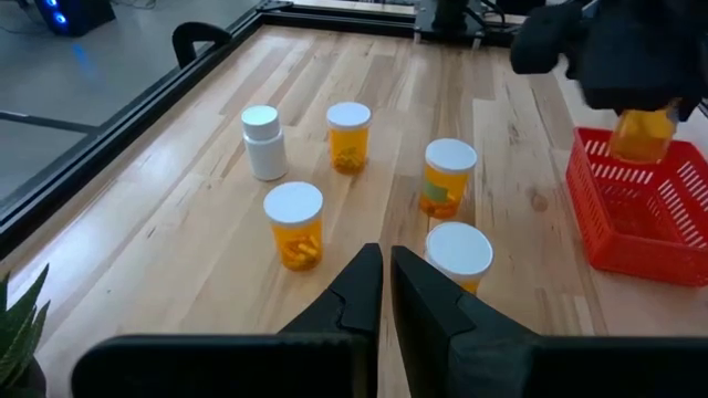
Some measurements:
<question>Which one is the hand closer to, the basket at pixel column 639, row 202 or the orange pill bottle at pixel column 293, row 200?</question>
<answer>The orange pill bottle.</answer>
